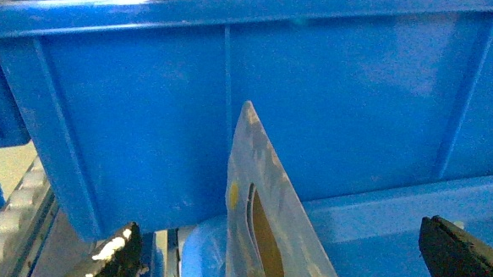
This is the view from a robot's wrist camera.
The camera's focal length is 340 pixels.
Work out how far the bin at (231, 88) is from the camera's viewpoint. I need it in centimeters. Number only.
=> 22
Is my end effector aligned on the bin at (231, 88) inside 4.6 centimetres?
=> yes
